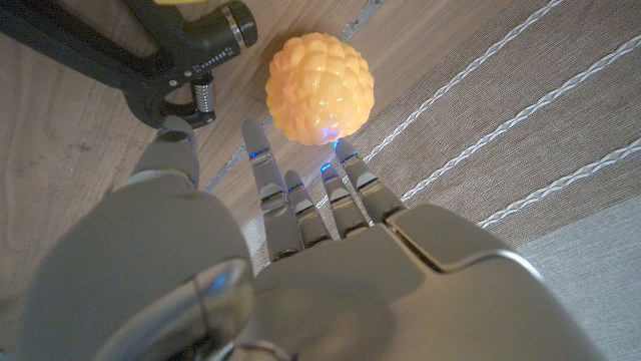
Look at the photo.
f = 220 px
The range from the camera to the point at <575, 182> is 0.321m.
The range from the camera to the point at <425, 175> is 0.421m.
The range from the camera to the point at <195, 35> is 0.128m.
